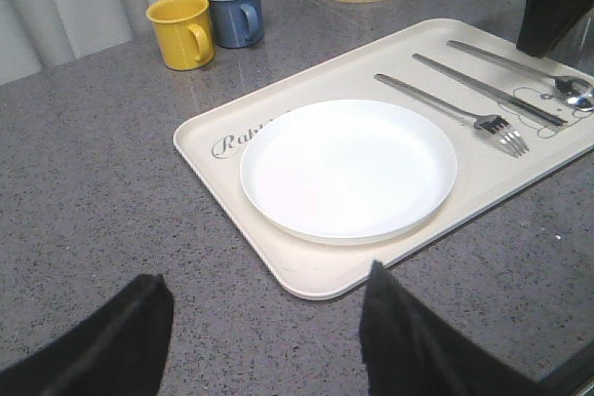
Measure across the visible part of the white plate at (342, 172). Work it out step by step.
Actual size ≈ 18.1 cm
Edges: (240, 172), (456, 172)
Size in the image = 456 - 240 = 216 px
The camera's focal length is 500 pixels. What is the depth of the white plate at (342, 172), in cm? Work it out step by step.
Depth = focal length * actual size / size in the image = 500 * 18.1 / 216 = 41.9 cm
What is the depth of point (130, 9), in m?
0.693
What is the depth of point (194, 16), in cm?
57.8
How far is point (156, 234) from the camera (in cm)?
42.3
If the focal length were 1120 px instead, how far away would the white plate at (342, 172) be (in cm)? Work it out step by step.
Depth = focal length * actual size / size in the image = 1120 * 18.1 / 216 = 93.9 cm
